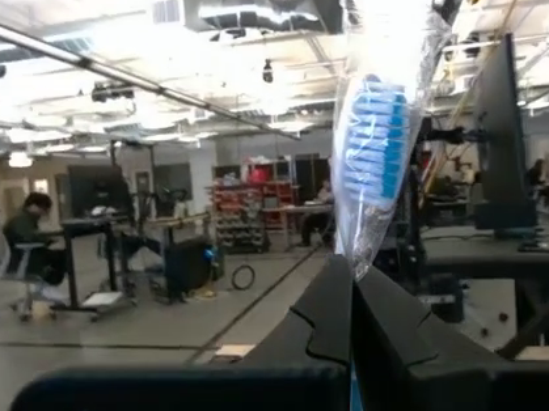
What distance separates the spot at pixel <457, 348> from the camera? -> 6.0 centimetres
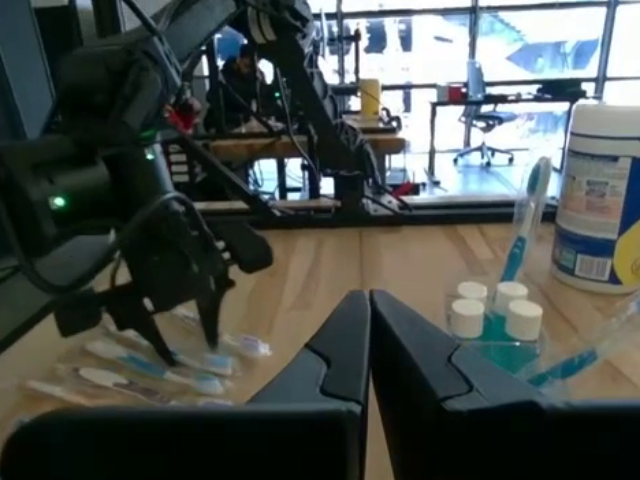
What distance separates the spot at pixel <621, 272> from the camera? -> 49.3 centimetres
